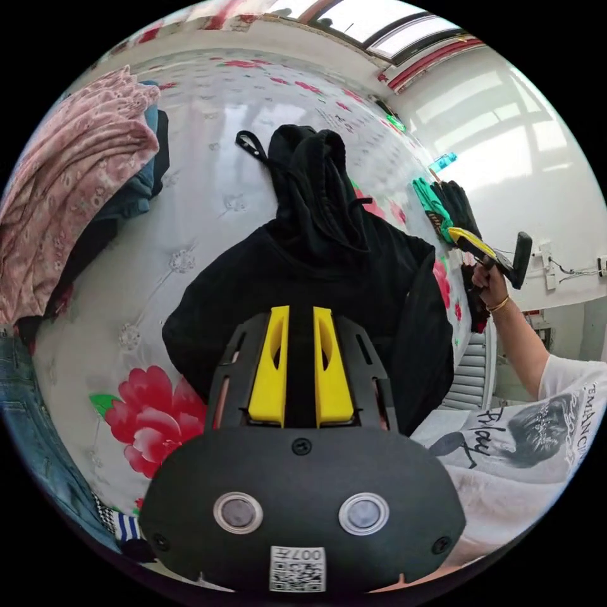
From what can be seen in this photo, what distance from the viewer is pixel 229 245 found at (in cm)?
20.4

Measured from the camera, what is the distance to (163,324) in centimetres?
16.0

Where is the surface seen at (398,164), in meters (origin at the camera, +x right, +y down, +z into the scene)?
(0.371, -0.588, 0.522)

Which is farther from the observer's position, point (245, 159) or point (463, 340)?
point (463, 340)

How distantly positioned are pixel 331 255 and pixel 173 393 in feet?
0.899

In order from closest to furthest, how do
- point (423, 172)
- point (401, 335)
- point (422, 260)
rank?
point (401, 335) < point (422, 260) < point (423, 172)

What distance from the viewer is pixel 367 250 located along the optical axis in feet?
0.867

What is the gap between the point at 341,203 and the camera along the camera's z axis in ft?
0.886

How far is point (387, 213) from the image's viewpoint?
1.276ft

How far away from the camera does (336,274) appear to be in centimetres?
25.6

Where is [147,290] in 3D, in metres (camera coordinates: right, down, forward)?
(-0.182, -0.022, 0.154)

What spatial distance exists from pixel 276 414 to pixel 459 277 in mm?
909

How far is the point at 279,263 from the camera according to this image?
21.7cm

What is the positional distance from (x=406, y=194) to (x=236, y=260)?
2.005ft

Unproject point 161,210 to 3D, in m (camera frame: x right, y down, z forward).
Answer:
(-0.191, -0.130, 0.165)

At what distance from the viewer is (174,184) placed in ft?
0.567

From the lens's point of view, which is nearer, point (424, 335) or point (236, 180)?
point (236, 180)

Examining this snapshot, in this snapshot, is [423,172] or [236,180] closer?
[236,180]

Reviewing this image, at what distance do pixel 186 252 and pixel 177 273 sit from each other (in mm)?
27

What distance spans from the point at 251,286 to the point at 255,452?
0.182m

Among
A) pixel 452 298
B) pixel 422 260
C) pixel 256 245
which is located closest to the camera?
pixel 256 245

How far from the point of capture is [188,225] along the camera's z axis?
18.2cm

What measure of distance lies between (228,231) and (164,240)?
0.279 ft
